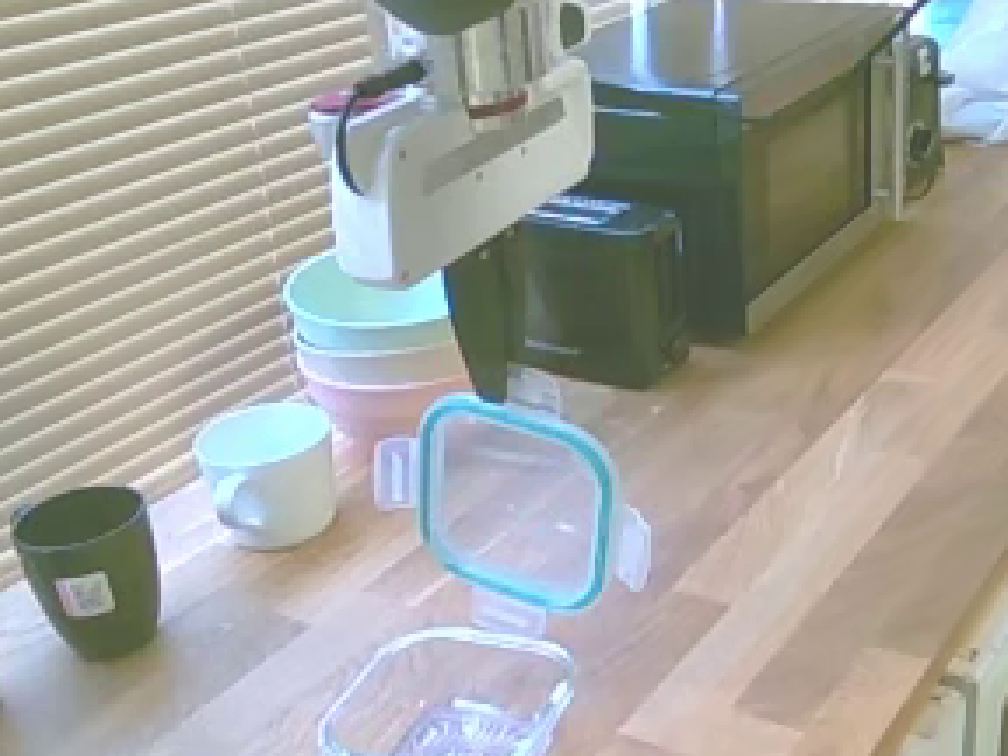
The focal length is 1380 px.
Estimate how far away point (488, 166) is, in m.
0.695
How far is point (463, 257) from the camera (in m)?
0.711
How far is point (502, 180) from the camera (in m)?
0.709
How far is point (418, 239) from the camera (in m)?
0.651
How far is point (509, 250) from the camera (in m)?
0.740
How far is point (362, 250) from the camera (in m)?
0.641
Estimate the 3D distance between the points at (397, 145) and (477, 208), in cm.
7.5
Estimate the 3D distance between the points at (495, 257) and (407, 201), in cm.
9.6
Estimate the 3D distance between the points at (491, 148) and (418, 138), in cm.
6.8
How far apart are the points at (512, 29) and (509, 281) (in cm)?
14.4
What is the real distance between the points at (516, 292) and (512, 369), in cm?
4.4
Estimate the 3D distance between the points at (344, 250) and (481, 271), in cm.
9.0
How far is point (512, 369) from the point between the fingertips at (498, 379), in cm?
1.2
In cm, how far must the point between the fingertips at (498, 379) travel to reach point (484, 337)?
3.6
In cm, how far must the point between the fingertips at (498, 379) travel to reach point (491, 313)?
5.2
